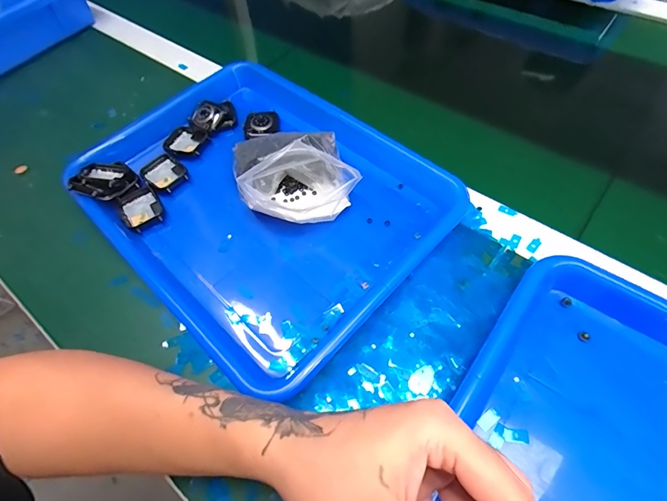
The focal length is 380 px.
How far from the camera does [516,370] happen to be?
0.269 meters

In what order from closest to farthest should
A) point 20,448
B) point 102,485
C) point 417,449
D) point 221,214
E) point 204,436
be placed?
point 417,449
point 204,436
point 20,448
point 221,214
point 102,485

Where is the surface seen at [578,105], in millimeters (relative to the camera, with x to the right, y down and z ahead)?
(1088, -643, 1696)

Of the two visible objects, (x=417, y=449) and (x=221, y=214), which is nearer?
(x=417, y=449)

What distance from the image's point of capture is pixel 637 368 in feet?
0.878

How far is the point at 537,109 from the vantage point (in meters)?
1.762

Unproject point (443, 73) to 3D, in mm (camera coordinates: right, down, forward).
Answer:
(499, -805, 1739)

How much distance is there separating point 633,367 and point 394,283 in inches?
6.88

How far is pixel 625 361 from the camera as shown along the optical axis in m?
0.271

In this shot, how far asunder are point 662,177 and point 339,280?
2.164m

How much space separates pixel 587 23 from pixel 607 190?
1.653 meters

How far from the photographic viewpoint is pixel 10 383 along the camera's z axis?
23.7 cm

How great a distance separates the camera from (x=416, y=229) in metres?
0.345

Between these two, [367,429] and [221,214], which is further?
[221,214]

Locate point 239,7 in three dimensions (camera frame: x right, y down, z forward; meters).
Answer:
(-0.229, -0.592, 0.934)

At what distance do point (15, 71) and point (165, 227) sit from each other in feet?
1.373

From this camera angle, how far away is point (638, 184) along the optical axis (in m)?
1.846

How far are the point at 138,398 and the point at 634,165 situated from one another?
2282mm

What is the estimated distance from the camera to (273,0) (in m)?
0.900

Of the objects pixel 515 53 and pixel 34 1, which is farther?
pixel 515 53

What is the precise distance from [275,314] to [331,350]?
0.219 feet

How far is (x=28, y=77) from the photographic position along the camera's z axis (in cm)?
55.3

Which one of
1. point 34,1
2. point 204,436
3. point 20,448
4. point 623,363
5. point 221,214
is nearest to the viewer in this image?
point 204,436
